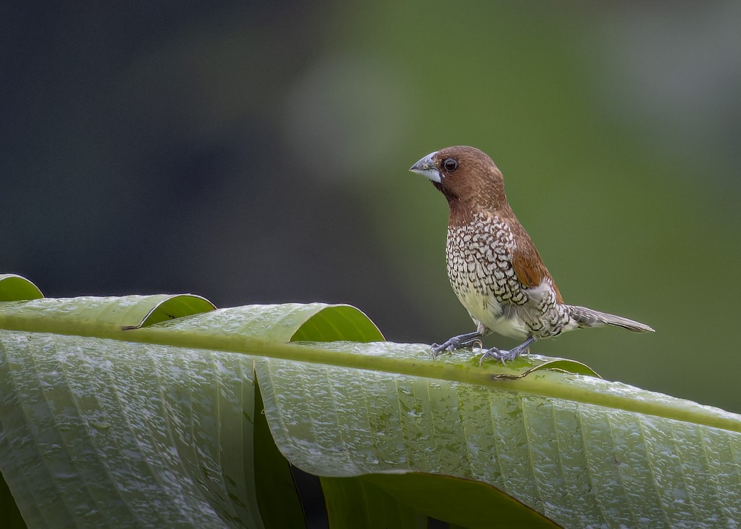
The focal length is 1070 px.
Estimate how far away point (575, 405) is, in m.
0.299
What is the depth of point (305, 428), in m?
0.297
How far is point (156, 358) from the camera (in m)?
0.314
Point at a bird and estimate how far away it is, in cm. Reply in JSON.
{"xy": [498, 261], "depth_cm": 38.9}
